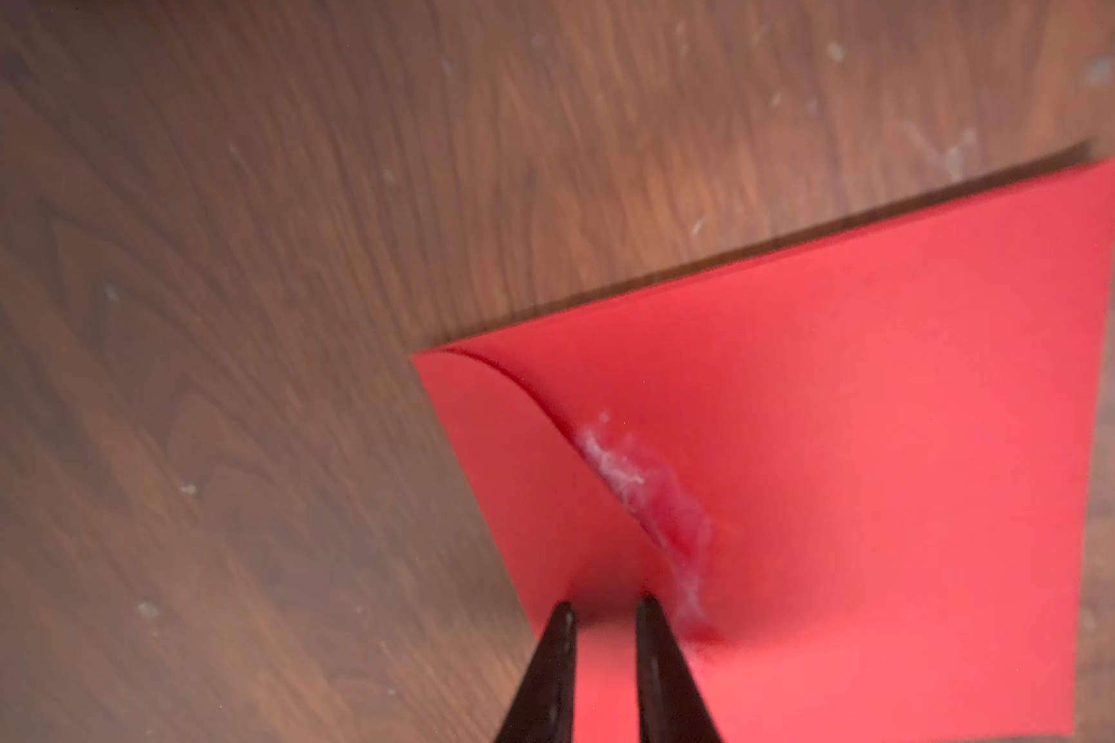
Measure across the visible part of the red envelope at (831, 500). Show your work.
Actual size ~ 10.7 cm
Opposite edges: (508, 569), (1091, 445)
Apparent size = sqrt((1091 - 508)**2 + (569 - 445)**2) = 596 px
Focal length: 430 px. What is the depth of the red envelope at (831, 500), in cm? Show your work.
Distance = focal length * actual size / apparent size = 430 * 10.7 / 596 = 7.7 cm
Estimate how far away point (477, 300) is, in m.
0.078
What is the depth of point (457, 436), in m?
0.083
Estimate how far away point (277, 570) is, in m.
0.106
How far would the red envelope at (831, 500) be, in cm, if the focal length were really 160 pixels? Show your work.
Distance = focal length * actual size / apparent size = 160 * 10.7 / 596 = 2.9 cm
